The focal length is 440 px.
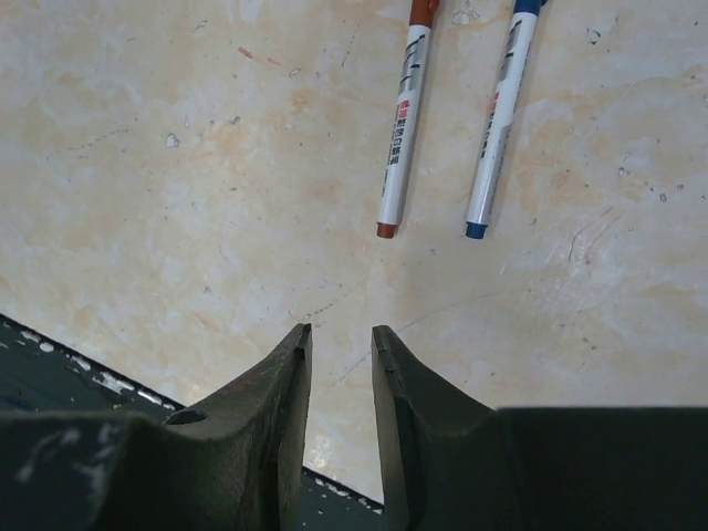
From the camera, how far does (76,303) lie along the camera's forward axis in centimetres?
29.7

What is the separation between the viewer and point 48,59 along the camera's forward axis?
0.264 metres

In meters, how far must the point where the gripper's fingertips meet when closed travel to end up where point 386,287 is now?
0.088

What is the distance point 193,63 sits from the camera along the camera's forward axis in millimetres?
239

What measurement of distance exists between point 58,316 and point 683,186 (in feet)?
1.245

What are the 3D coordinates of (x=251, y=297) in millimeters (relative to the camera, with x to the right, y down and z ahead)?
(-61, 17, 258)

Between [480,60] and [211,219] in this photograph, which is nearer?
[480,60]

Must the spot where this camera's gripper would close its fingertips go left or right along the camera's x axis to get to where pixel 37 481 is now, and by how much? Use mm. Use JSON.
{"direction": "left", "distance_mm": 19}

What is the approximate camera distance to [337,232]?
236mm

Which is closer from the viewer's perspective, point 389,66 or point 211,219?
point 389,66

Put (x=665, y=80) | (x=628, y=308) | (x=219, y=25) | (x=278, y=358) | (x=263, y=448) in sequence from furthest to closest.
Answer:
(x=219, y=25) → (x=628, y=308) → (x=665, y=80) → (x=278, y=358) → (x=263, y=448)

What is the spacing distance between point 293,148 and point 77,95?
0.147 meters

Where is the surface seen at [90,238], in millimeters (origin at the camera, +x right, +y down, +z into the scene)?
(-174, -20, 283)

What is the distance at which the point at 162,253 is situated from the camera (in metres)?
0.270

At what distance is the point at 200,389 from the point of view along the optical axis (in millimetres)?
282

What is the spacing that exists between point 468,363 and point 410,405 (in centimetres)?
16.1

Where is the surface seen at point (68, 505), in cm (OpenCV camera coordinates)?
(-2.0, 1.6, 3.0)

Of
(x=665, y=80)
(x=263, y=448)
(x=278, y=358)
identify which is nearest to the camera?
(x=263, y=448)

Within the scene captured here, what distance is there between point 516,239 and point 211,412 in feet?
0.575

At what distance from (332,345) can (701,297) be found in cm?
18.2

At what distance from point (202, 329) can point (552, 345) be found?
20.2cm

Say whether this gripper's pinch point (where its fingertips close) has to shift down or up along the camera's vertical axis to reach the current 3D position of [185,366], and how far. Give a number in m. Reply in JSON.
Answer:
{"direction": "down", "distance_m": 0.044}

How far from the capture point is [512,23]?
0.615 feet

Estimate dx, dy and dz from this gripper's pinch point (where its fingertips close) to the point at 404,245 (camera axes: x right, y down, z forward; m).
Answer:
(0.030, -0.033, 0.078)

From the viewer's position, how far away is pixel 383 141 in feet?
0.720

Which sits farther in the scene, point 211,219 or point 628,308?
point 211,219

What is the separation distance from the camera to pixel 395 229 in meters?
0.227
